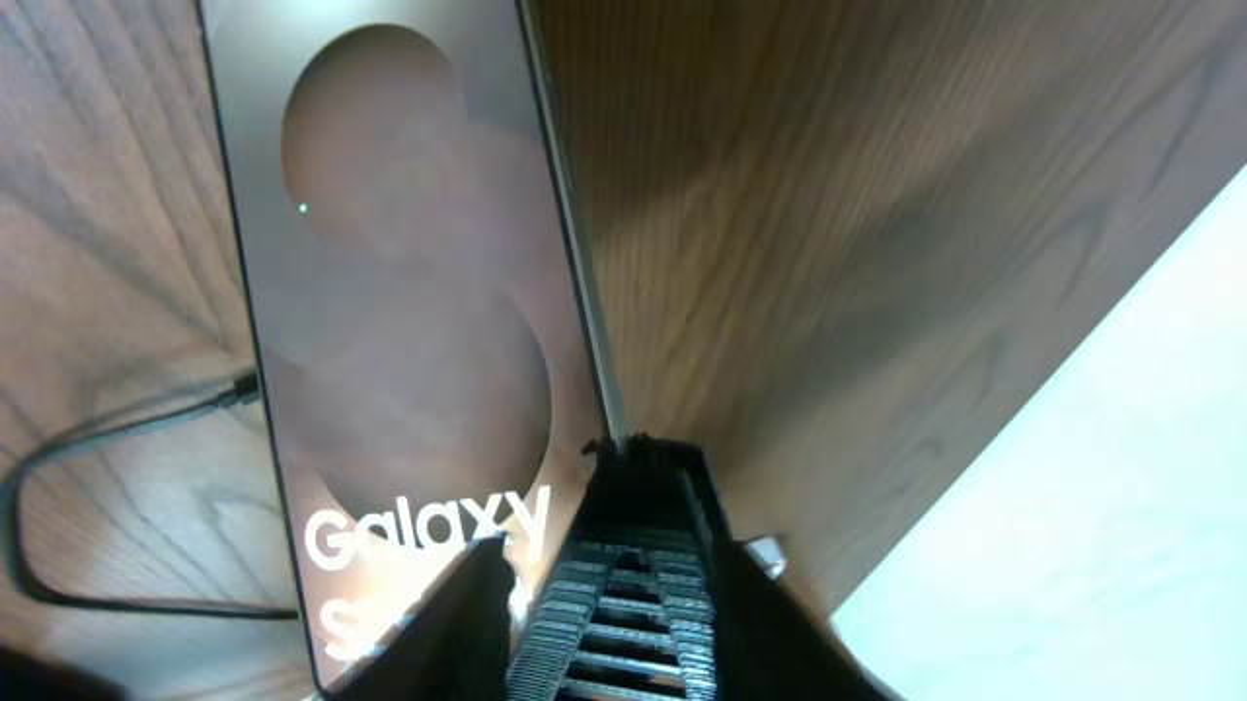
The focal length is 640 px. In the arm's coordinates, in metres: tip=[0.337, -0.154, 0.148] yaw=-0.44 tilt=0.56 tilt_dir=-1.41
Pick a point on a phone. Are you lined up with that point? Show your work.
Phone: at (439, 380)
Going straight down, the gripper lands at: (560, 391)
Gap right in the image ≈ -0.021 m
Gap up in the image ≈ -0.007 m
Image right, in the arm's axes = (cos(yaw), sin(yaw)) = (cos(-0.44), sin(-0.44)) = (0.905, -0.426)
Image up, in the arm's axes = (-sin(yaw), cos(yaw)) = (0.426, 0.905)
Move = gap right · image right + gap up · image up = -0.021 · (0.905, -0.426) + (-0.007) · (0.426, 0.905) = (-0.022, 0.003) m
New position = tip + move = (0.337, -0.154) + (-0.022, 0.003) = (0.315, -0.151) m
Length of the move = √((-0.022)² + 0.003²) = 0.022 m
Lined up (within 0.02 m)? 0.022 ≥ 0.02, so no
